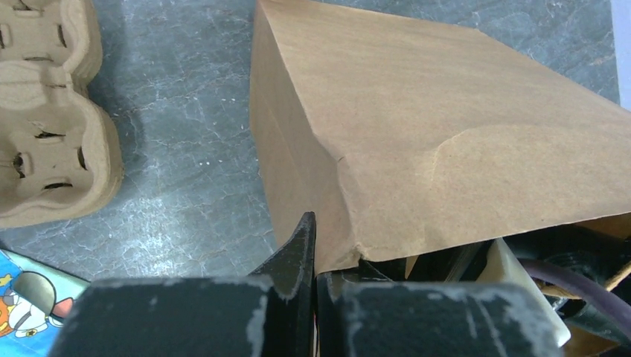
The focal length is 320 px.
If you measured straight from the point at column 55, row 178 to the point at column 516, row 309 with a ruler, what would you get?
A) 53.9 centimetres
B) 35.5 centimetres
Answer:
B
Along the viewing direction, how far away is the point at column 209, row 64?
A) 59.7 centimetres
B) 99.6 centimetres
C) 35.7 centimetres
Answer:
C
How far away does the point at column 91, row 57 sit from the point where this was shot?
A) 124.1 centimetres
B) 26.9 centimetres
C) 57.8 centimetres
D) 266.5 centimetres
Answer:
B
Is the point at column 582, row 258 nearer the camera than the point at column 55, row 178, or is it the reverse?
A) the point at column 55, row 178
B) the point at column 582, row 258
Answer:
B
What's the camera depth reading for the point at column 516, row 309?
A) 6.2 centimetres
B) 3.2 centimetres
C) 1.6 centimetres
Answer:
B
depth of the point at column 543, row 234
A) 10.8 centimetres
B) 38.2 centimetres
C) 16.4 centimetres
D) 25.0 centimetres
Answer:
C
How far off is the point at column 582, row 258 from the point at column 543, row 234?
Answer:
1.9 centimetres
